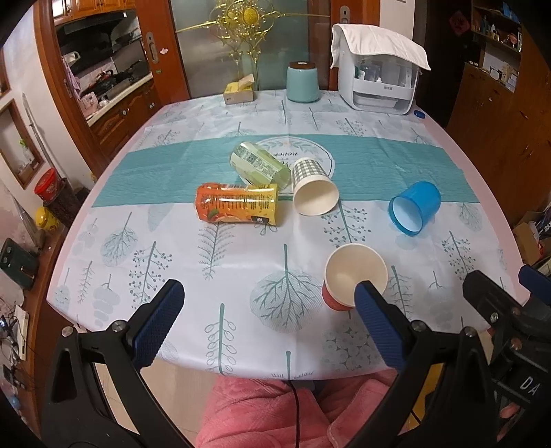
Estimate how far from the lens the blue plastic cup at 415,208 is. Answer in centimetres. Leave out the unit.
27.3
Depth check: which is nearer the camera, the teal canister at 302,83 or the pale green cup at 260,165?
pale green cup
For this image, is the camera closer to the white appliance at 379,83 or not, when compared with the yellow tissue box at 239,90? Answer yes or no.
yes
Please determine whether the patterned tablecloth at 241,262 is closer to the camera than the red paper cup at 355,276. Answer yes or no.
no
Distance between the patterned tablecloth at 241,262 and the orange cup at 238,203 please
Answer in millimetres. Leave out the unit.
86
